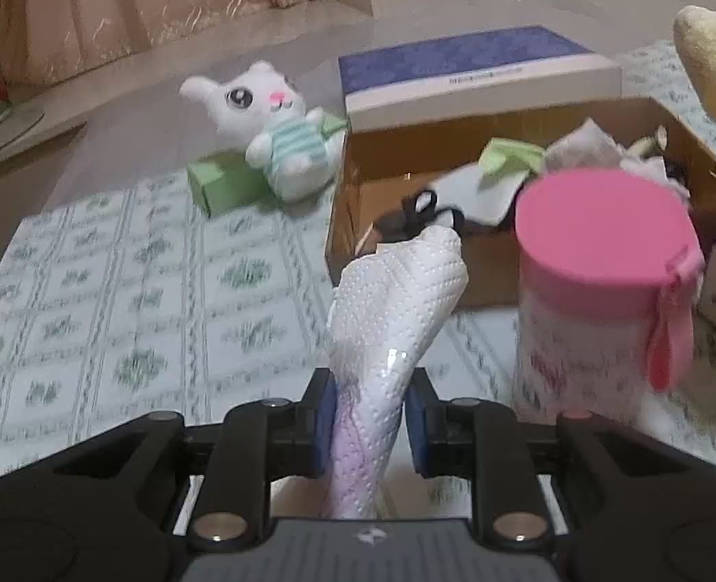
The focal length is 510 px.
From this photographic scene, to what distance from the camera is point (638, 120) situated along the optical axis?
46.6cm

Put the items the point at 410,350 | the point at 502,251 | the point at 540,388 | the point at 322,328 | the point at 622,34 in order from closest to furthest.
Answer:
the point at 410,350 → the point at 540,388 → the point at 502,251 → the point at 322,328 → the point at 622,34

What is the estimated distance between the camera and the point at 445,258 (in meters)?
0.16

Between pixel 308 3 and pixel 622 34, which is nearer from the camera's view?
pixel 622 34

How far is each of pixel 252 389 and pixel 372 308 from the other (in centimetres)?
22.7

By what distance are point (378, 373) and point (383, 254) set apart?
4.6cm

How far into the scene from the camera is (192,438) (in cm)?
9.7

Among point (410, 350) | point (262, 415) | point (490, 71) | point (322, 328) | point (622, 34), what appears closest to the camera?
point (262, 415)

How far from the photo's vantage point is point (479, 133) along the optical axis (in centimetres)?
50.0

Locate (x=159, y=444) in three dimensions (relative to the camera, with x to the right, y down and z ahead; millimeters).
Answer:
(-36, 28, 86)

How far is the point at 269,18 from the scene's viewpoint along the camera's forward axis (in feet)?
5.33

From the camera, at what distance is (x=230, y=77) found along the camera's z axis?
100.8cm

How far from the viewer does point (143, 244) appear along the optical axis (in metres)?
0.54

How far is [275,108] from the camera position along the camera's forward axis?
50.9cm

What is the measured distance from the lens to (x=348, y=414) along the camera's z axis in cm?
13.4

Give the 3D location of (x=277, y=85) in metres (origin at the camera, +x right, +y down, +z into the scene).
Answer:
(-0.089, -0.223, 0.522)

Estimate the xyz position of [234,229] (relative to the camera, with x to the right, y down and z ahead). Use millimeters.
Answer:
(-131, -65, 531)

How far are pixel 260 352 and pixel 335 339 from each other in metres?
0.24

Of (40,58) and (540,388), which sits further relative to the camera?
(40,58)

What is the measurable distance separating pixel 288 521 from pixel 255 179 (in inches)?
20.74

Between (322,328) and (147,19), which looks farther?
(147,19)

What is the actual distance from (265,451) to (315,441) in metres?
0.02

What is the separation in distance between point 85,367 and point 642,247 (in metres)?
0.42
